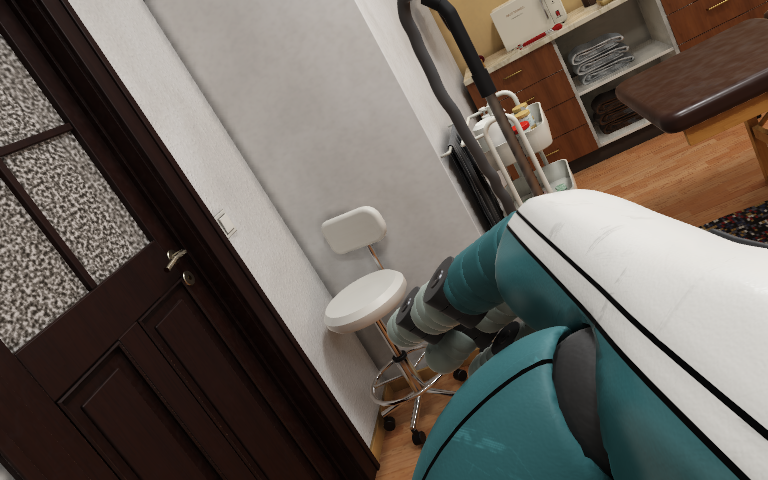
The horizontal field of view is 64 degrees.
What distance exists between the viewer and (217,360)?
6.178 feet

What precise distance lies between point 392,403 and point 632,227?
2.247 metres

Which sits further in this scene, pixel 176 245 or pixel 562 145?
pixel 562 145

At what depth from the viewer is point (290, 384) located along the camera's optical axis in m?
2.091

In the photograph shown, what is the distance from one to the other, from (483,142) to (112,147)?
133.1cm

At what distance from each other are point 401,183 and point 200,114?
30.60 inches

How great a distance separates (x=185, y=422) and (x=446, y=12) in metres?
1.315

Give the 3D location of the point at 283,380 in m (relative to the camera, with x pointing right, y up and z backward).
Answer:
(-0.339, -0.474, -2.089)

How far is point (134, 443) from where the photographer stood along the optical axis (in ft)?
4.860

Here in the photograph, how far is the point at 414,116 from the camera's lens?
2.239 metres

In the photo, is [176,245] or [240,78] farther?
[240,78]

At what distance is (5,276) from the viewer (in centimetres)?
137.7

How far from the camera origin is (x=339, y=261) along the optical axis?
8.261 ft

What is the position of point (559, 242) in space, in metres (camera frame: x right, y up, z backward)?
(0.031, 0.000, -0.109)

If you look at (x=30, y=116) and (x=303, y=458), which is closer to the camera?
(x=30, y=116)

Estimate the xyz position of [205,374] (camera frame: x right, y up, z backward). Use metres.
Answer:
(-0.521, -0.393, -1.808)

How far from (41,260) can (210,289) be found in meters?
0.569

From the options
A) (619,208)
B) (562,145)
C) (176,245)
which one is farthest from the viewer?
(562,145)

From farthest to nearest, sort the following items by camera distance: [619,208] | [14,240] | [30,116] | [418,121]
[418,121] → [30,116] → [14,240] → [619,208]

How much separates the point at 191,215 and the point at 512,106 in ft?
7.933

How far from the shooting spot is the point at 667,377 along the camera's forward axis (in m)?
0.068

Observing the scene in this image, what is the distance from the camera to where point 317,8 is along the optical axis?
2.141 meters

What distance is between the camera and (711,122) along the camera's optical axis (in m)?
1.982
